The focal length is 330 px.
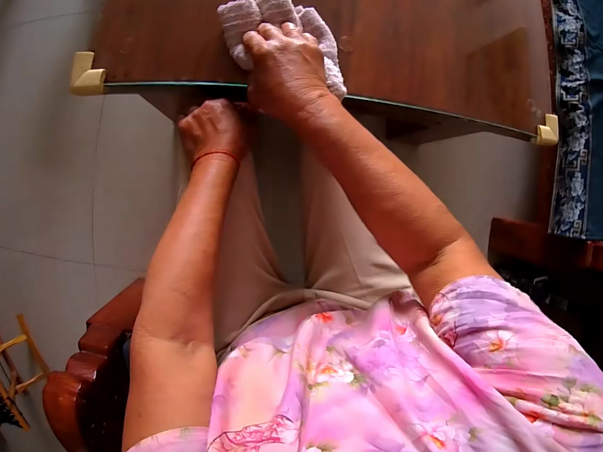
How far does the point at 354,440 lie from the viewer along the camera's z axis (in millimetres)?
197

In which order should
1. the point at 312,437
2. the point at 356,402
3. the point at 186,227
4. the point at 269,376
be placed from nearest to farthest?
the point at 312,437 < the point at 356,402 < the point at 269,376 < the point at 186,227

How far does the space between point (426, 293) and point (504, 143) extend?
3.091ft

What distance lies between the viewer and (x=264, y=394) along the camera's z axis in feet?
0.84

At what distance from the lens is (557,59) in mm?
626

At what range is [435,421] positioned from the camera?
18.5cm

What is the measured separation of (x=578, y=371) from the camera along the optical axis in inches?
5.54

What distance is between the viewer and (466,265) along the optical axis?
0.873ft

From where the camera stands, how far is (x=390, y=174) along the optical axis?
0.30m

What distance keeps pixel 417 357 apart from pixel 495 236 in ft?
3.04

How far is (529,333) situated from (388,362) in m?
0.11

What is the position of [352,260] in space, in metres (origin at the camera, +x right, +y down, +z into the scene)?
(0.070, 0.048, 0.440)

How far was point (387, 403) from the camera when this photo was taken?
0.21m

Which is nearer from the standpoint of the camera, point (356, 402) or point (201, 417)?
point (201, 417)

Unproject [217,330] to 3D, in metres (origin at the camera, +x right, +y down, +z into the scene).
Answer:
(-0.114, 0.136, 0.402)

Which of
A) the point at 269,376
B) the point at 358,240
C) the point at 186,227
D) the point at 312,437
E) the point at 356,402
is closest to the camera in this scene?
the point at 312,437

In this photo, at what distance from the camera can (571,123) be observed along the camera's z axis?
0.61 metres

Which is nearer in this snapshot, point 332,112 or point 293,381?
point 293,381

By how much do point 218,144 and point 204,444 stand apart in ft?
1.01

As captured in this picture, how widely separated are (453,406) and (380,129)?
85.1 centimetres

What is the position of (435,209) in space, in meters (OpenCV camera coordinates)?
(0.126, -0.015, 0.290)

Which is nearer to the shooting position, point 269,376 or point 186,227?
point 269,376

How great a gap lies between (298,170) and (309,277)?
166mm
